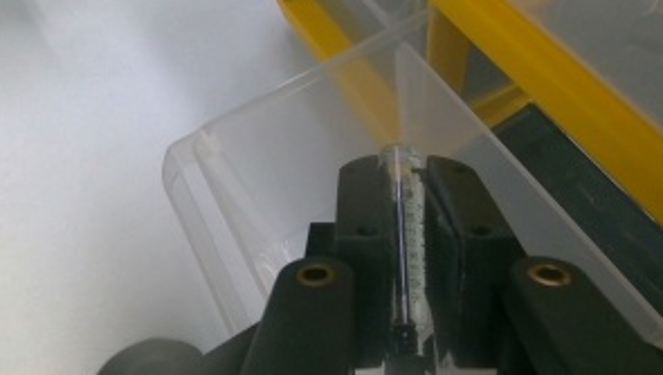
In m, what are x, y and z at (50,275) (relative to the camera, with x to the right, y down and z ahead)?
(-0.130, 0.040, 0.235)

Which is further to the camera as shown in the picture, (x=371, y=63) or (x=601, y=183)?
(x=601, y=183)

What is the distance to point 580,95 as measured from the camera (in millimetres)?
103

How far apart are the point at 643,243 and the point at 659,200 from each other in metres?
0.119

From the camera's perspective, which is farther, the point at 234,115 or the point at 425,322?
the point at 234,115

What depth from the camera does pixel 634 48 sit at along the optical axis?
0.301 feet

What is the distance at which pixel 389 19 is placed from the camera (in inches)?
5.98

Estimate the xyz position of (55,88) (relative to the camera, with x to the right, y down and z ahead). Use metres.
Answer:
(-0.161, -0.058, 0.292)

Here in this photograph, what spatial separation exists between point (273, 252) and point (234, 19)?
15.9 centimetres

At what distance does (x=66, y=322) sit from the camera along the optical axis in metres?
0.223

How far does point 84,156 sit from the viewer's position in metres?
0.265

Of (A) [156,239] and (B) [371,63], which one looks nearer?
(B) [371,63]

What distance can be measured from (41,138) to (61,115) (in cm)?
1.6

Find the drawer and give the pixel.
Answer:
(255, 169)

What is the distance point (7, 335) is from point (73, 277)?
3.4 centimetres

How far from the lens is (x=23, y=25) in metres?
0.322

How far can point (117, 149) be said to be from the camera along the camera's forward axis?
265mm

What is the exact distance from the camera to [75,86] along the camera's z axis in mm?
290
